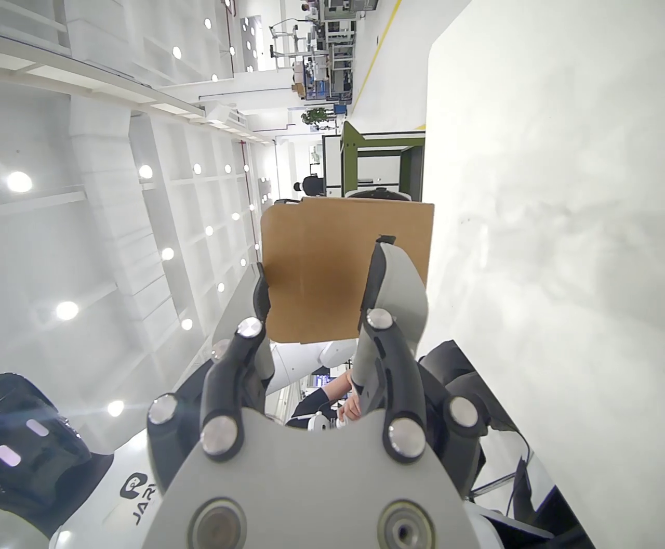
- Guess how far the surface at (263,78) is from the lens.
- The camera is 441.0 centimeters from the surface at (263,78).
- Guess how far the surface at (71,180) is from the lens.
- The camera is 338.2 centimeters from the surface at (71,180).
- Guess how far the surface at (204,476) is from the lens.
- The camera is 5.0 centimeters from the surface at (204,476).
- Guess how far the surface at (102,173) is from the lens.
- The camera is 357.8 centimeters from the surface at (102,173).
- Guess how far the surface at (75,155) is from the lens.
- The camera is 342.2 centimeters from the surface at (75,155).
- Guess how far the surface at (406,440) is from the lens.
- The camera is 5.5 centimeters from the surface at (406,440).
